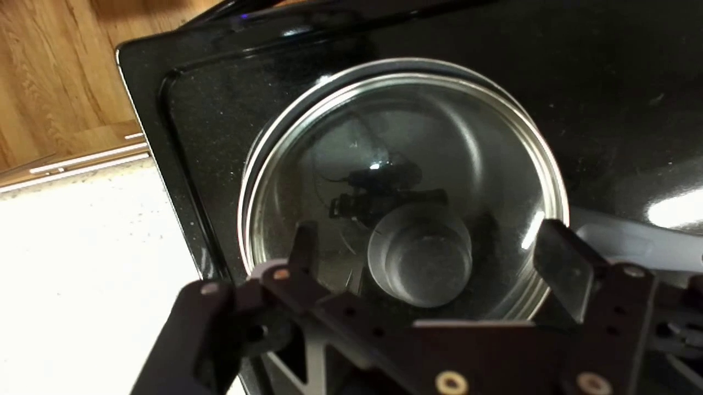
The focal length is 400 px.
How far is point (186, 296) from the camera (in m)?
0.104
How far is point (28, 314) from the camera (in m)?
0.388
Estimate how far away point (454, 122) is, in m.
0.285
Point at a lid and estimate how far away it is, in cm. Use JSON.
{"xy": [506, 136], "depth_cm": 25.7}
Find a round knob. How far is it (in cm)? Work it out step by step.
Position in the image: (427, 263)
Opposite edges: (419, 202), (419, 307)
Size in pixels = 307 − 202 = 105 px
Actual size ≈ 5.4 cm
Distance from the camera = focal length × actual size / size in pixels = 400 × 5.4 / 105 = 20.6 cm
